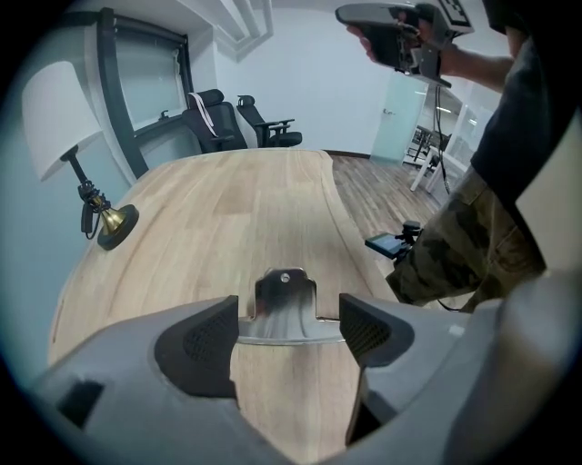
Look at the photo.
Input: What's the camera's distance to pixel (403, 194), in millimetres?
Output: 1629 mm
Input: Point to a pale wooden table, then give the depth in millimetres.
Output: (227, 218), 231 mm
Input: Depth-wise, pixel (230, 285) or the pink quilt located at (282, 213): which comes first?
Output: No pink quilt in view
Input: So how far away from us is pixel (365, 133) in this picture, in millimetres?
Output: 2018 mm
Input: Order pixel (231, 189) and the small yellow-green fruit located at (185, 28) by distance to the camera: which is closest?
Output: Not in this picture
